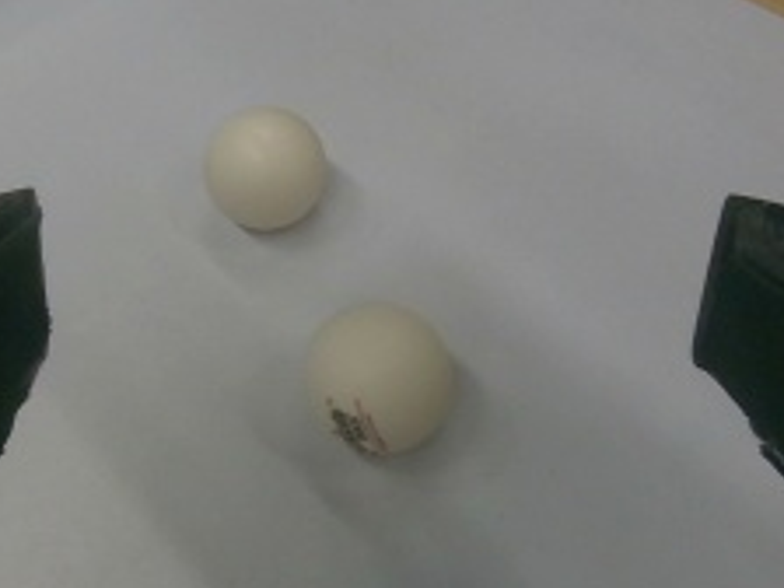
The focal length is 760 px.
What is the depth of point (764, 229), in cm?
7.7
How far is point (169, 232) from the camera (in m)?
0.258
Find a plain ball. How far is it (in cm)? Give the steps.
Location: (264, 155)
Edges: (204, 169), (327, 169)
Size in pixels = 327 − 204 = 123 px
Actual size ≈ 3.8 cm
Depth = focal length × actual size ÷ size in pixels = 760 × 3.8 ÷ 123 = 23.5 cm
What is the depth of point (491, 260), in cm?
24.9
